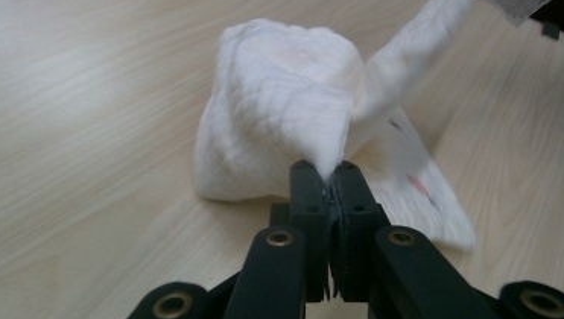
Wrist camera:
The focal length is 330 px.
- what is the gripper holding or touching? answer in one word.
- cloth
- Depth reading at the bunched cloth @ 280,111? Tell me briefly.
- Looks like 11.4 cm.
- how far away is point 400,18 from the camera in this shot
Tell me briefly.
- 38.0 cm.
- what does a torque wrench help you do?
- it helps you tighten a bolt or nut to a specific torque.
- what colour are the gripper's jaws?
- the gripper's jaws are black.
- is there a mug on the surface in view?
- no, there's no mug in view.
